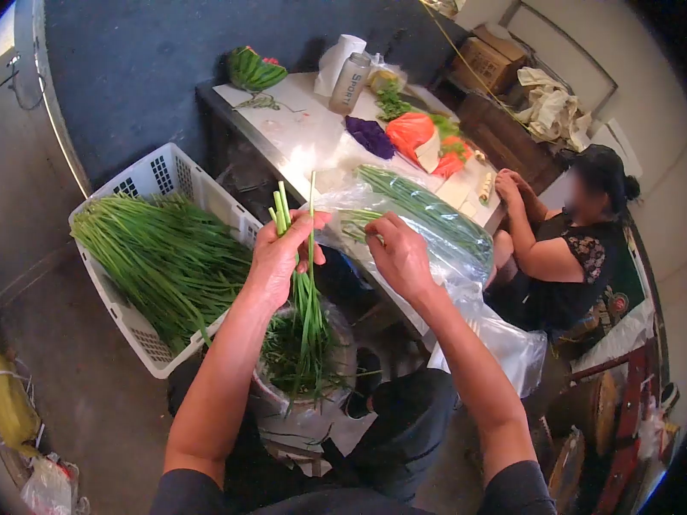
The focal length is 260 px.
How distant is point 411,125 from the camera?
26.48 inches

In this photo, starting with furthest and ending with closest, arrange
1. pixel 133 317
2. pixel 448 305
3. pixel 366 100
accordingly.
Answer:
pixel 366 100 > pixel 133 317 > pixel 448 305

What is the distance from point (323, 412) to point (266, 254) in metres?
0.651

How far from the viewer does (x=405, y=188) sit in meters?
0.534

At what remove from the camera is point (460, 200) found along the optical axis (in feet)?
2.196

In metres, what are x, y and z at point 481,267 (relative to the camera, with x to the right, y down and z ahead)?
(0.309, 0.020, 0.533)

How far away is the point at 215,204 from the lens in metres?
0.546

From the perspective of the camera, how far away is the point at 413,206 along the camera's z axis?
533mm

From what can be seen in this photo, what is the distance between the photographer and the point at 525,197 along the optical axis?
0.810 m

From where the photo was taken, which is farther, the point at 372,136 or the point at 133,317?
the point at 372,136

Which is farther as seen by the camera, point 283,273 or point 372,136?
point 372,136

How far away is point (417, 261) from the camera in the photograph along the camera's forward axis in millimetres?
342

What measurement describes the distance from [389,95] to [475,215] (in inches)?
20.24

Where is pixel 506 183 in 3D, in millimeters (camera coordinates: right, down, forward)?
(564, -254, 755)

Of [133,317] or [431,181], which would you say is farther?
[431,181]

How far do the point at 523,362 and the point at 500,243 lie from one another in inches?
15.26

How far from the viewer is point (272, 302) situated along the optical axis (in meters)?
0.293

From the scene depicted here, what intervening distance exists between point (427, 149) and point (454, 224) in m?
0.252

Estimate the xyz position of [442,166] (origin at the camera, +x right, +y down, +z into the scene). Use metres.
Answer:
(0.292, -0.264, 0.696)

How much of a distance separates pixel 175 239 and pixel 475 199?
0.800 metres

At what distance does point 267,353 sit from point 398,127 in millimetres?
712

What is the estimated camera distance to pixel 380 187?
531 mm

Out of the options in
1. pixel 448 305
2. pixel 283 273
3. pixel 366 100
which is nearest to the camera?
pixel 283 273
